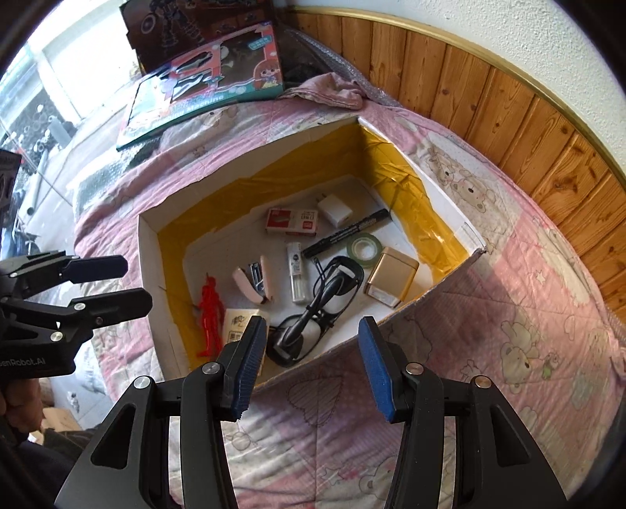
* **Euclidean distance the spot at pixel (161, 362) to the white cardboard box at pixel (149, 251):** 13.1 centimetres.
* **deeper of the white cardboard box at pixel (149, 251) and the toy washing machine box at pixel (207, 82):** The toy washing machine box.
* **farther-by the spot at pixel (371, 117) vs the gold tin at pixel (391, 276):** 19.2 centimetres.
